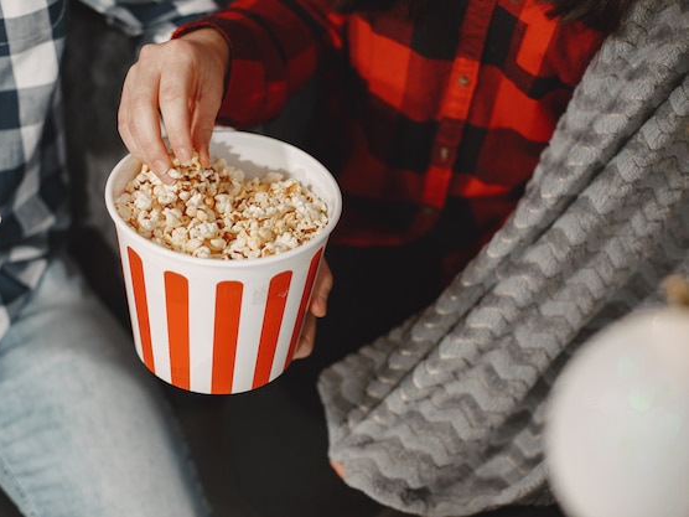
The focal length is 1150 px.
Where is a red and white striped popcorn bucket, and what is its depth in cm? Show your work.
Position in the image: (217, 291)
Edges: (177, 386), (284, 143)
Size in the image = sqrt((284 - 177)^2 + (386 - 143)^2) = 266 px
Real size ≈ 20.5 cm
Distance from the camera = focal length * real size / size in the image = 1150 * 20.5 / 266 = 88.6 cm
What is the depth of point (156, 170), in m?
0.867
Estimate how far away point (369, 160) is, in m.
1.176
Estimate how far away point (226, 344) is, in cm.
89.3
